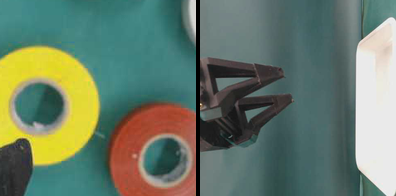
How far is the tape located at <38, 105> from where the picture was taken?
Approximately 35 cm.

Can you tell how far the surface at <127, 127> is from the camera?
Approximately 35 cm.

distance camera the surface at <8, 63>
Approximately 33 cm.

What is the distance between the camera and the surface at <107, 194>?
Approximately 37 cm.

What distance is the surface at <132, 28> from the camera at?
Approximately 36 cm.

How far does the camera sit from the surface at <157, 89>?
Approximately 36 cm.

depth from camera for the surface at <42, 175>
Approximately 36 cm.

